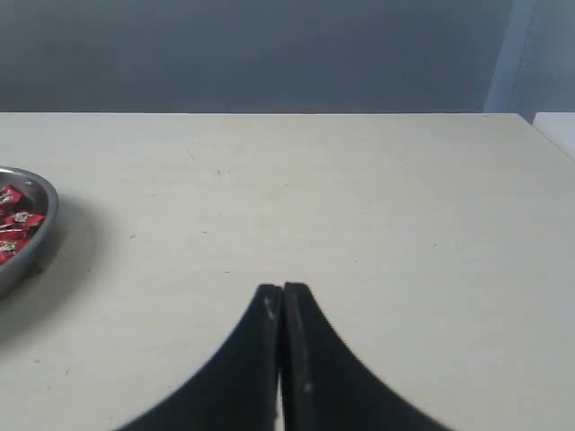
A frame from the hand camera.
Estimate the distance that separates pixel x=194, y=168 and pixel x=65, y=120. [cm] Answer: 24.9
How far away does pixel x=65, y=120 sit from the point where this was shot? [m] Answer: 0.639
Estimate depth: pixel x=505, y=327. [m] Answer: 0.331
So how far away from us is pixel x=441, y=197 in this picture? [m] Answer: 0.472
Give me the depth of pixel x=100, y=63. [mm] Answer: 733
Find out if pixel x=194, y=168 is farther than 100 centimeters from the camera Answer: No.
